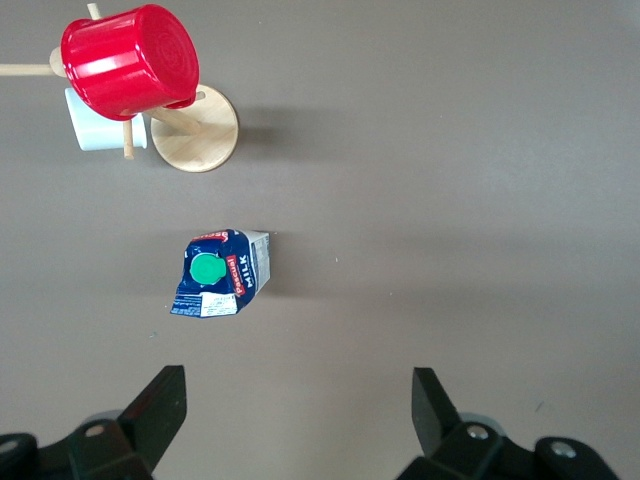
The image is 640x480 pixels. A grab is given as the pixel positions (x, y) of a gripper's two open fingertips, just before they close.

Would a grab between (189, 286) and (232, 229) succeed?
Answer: No

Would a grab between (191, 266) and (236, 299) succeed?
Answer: No

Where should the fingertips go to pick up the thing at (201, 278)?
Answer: [[181, 257], [247, 308]]

